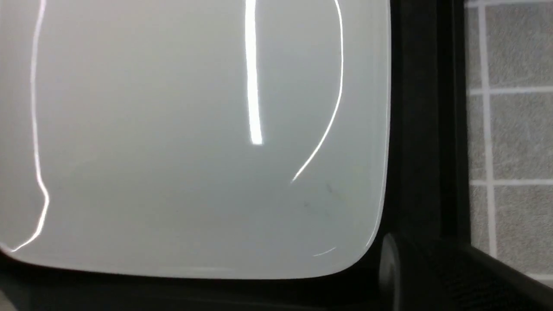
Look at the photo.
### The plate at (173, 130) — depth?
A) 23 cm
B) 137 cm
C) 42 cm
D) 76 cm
A

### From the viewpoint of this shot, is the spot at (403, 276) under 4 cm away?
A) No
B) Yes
A

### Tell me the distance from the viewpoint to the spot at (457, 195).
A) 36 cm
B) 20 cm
B

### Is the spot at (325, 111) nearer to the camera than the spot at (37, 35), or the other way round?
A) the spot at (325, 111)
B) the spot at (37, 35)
A

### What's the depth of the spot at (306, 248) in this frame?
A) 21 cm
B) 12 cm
A

